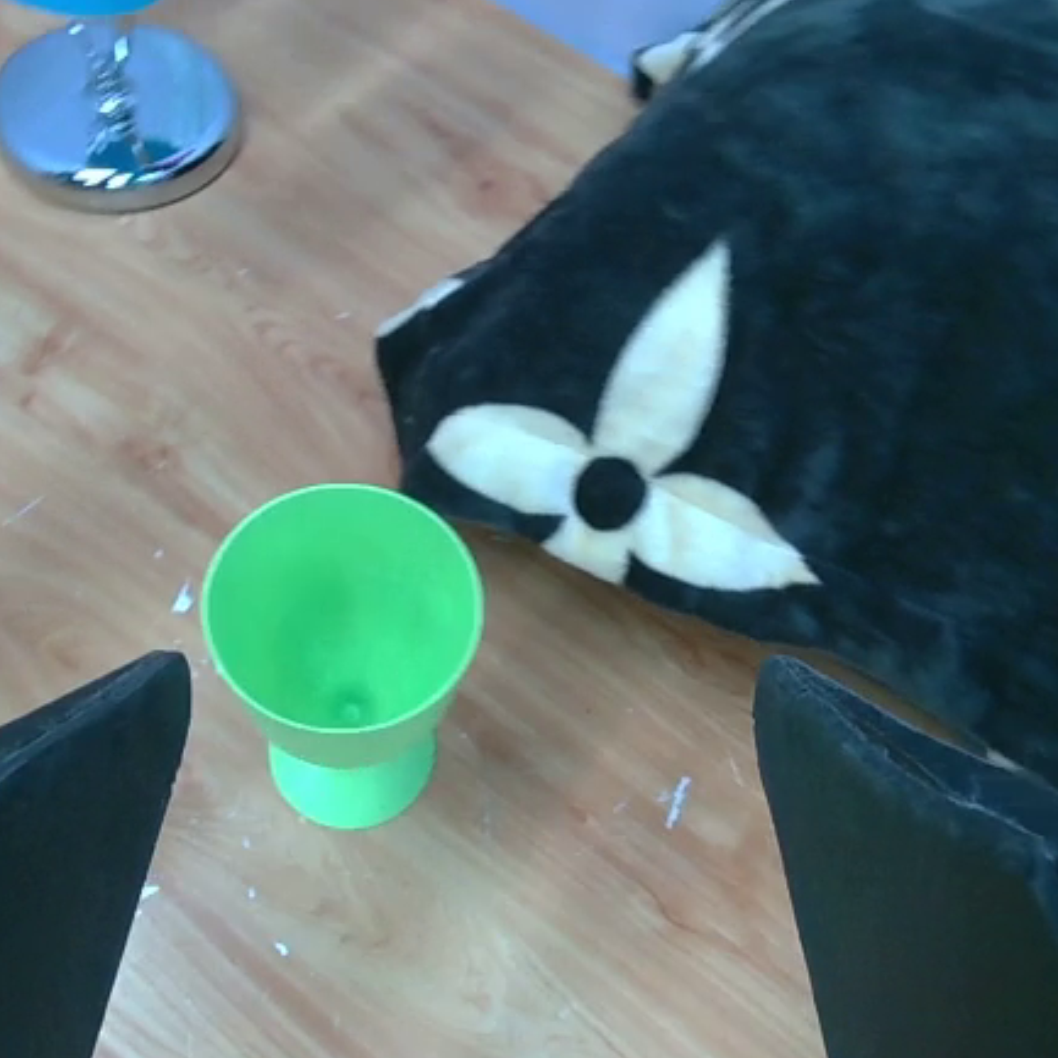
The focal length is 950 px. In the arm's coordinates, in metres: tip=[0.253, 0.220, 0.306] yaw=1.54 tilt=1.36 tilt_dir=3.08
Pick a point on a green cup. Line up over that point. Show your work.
Green cup: pixel (345, 597)
Going straight down, the gripper lands at: (400, 921)
Gap right in the image ≈ -0.029 m
Gap up in the image ≈ 0.094 m
Image right, in the arm's axes = (cos(yaw), sin(yaw)) = (cos(1.54), sin(1.54)) = (0.031, 1.000)
Image up, in the arm's axes = (-sin(yaw), cos(yaw)) = (-1.000, 0.031)
Move = gap right × image right + gap up × image up = -0.029 × (0.031, 1.000) + 0.094 × (-1.000, 0.031) = (-0.095, -0.026) m
New position = tip + move = (0.253, 0.220) + (-0.095, -0.026) = (0.158, 0.194) m
Distance to move = √((-0.095)² + (-0.026)²) = 0.098 m
Lined up to begin with (within 0.02 m)? 0.098 ≥ 0.02, so no
